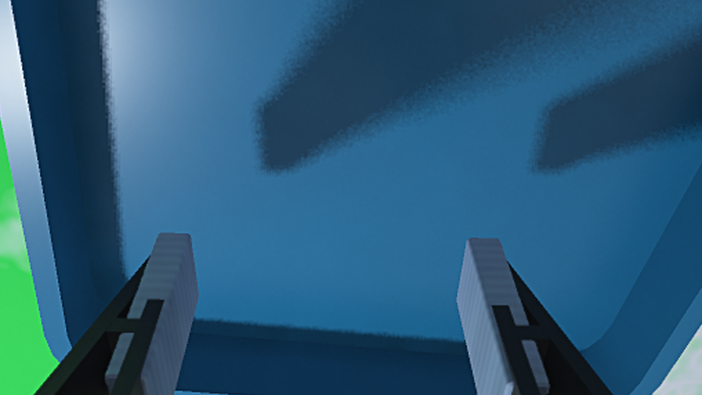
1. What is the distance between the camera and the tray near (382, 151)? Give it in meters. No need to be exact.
About 0.17 m.
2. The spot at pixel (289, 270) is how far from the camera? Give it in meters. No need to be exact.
About 0.20 m.
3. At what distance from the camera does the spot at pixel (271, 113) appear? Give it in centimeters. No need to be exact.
About 16 cm.
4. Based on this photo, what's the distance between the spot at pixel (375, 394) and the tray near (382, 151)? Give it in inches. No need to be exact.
About 3 in.
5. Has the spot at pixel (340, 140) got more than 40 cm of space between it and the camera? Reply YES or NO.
NO.
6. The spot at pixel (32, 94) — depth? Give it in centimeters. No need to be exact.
About 14 cm.
